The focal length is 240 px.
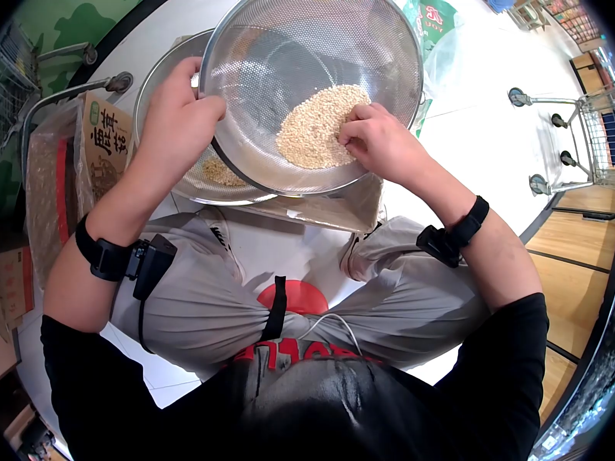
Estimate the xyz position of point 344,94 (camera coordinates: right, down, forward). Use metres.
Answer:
(0.057, -0.202, 0.307)

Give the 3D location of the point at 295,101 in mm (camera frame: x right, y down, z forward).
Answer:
(-20, -218, 356)

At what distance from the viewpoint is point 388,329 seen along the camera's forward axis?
346 millimetres

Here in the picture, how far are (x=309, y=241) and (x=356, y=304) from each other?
361mm

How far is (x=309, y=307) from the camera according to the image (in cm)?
69.1

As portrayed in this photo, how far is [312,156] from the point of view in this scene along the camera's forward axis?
0.338m

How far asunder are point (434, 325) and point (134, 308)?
0.400 metres

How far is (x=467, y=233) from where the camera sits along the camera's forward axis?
0.225 meters

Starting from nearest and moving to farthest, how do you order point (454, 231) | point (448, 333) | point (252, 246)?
point (454, 231) → point (448, 333) → point (252, 246)

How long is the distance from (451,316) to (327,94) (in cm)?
36.6

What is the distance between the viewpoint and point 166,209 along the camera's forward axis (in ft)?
2.139

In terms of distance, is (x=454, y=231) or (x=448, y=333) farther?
(x=448, y=333)

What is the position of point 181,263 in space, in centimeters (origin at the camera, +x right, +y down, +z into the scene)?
(-17.1, 4.5, 28.4)

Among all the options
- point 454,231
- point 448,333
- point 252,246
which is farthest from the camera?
point 252,246

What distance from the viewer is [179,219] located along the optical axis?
50.2cm

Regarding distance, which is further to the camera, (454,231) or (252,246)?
(252,246)

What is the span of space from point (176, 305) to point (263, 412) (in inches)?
6.83

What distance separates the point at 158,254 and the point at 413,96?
372 mm

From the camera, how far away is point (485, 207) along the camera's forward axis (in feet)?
0.739

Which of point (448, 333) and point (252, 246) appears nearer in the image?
point (448, 333)

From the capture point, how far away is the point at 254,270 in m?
0.749

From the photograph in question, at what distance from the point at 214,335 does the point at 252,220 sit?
1.500 feet

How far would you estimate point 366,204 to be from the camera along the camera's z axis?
463 millimetres
